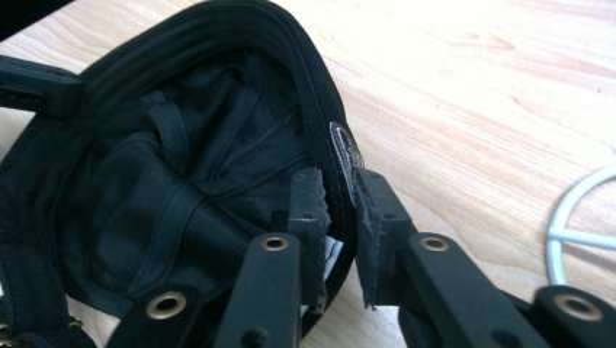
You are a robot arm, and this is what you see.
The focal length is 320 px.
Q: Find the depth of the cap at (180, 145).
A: Estimated at 7 inches.
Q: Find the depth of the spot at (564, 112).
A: Estimated at 7 inches.
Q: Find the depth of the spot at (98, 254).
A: Estimated at 6 inches.
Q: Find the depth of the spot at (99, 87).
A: Estimated at 8 inches.
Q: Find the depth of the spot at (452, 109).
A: Estimated at 8 inches.
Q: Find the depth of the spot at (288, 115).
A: Estimated at 8 inches.
